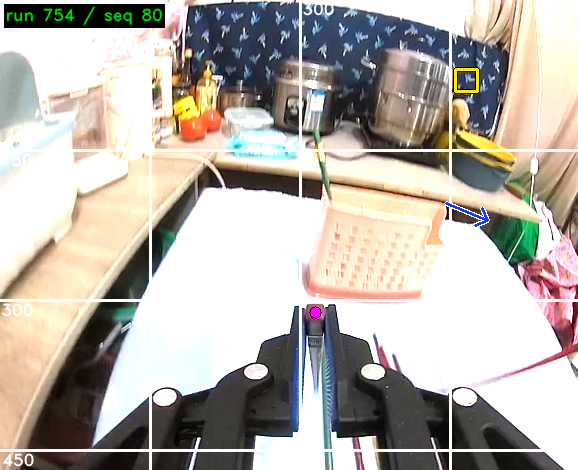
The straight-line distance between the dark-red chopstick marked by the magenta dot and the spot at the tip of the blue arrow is 1040 millimeters.
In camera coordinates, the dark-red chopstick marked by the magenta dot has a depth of 118 millimeters.
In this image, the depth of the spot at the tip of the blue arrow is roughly 890 millimeters.
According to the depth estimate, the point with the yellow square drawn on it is 1002 millimeters from the camera.
